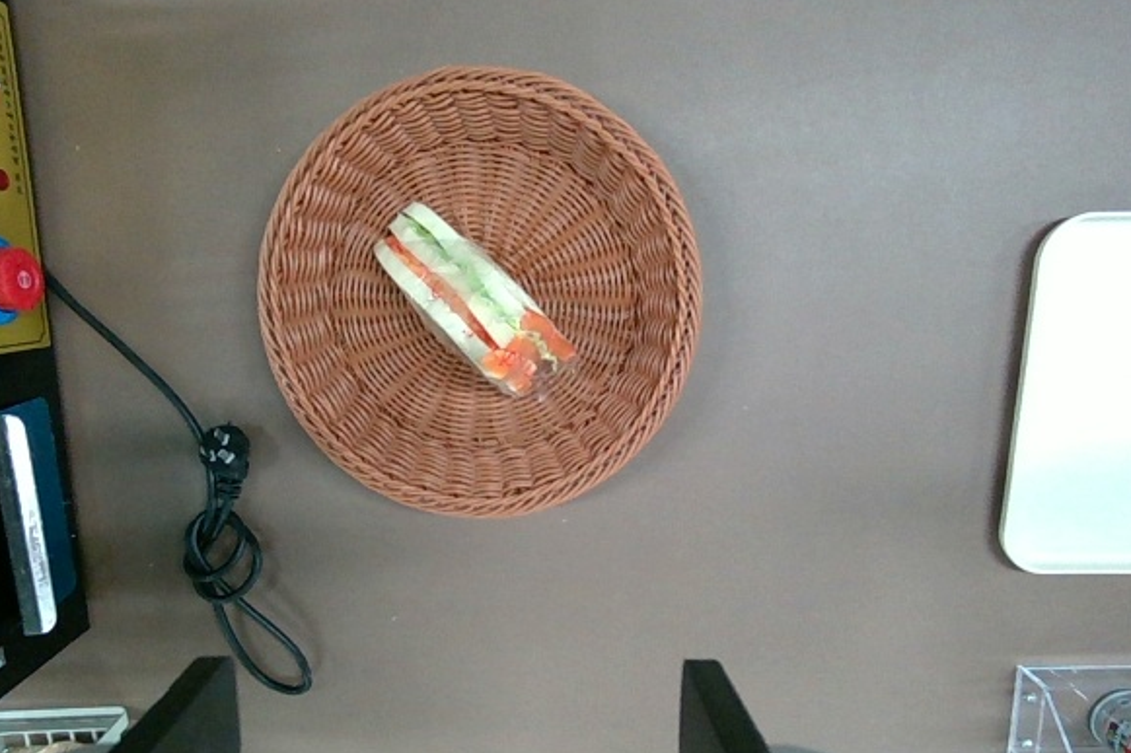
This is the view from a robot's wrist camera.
Prompt: How wide is the round orange-brown wicker basket, so I know how far to open the claw, in centimeters? A rough figure will do.
Response: 29

Prompt: whats closer to the camera the beige tray or the sandwich
Response: sandwich

